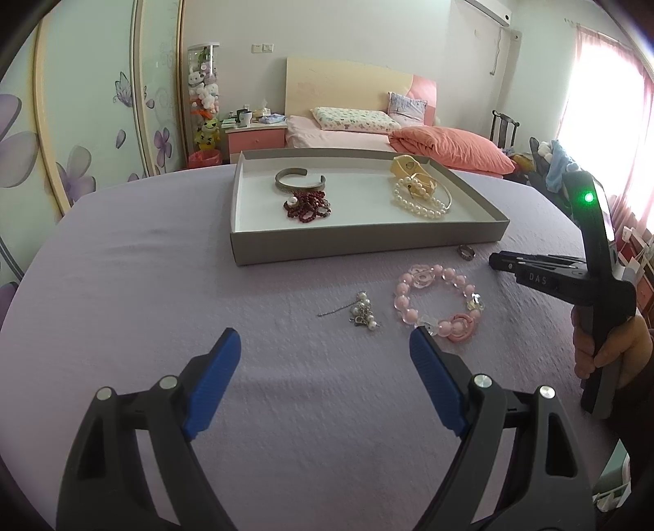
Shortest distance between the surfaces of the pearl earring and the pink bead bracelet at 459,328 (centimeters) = 1.9
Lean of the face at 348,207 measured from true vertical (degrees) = 89
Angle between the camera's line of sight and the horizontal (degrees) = 44
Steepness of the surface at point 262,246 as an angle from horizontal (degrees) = 89
